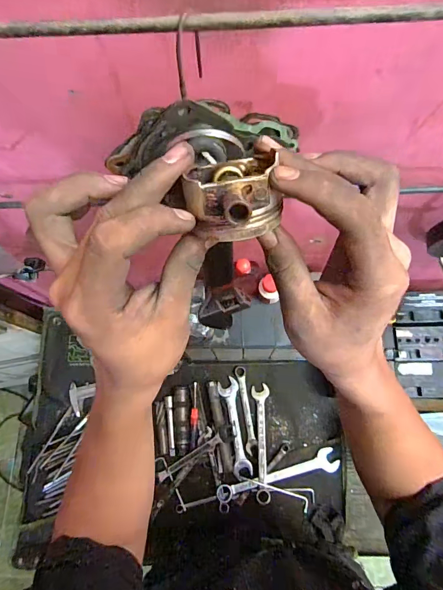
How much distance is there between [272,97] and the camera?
1.022ft

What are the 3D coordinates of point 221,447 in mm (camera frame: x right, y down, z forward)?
(0, 307, 750)

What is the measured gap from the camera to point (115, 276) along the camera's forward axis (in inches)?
6.98

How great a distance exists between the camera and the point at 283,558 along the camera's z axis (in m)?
0.681

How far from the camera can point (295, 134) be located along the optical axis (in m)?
0.304

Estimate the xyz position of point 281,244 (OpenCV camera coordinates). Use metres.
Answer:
(0.034, -0.029, 0.211)

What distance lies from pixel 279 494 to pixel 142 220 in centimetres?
70.5

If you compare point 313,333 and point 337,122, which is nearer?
point 313,333

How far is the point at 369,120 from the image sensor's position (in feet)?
1.081

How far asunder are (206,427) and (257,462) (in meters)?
0.121

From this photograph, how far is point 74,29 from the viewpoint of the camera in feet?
0.646

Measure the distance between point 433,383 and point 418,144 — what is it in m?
0.507

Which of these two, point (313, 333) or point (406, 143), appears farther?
point (406, 143)

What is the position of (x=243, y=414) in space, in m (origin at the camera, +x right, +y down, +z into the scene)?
(0.047, 0.250, 0.779)

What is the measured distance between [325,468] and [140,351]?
0.650 meters

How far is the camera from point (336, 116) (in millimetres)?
324

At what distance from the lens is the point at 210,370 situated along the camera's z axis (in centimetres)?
79.7

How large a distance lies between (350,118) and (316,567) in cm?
74.1

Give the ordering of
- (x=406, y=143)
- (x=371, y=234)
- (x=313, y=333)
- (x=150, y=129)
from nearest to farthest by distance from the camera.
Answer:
(x=371, y=234) < (x=313, y=333) < (x=150, y=129) < (x=406, y=143)

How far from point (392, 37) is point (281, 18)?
0.119 metres

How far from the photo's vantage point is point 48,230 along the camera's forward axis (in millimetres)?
201

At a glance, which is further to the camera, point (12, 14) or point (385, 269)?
point (12, 14)

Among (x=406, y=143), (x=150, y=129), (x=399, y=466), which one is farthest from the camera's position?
(x=406, y=143)
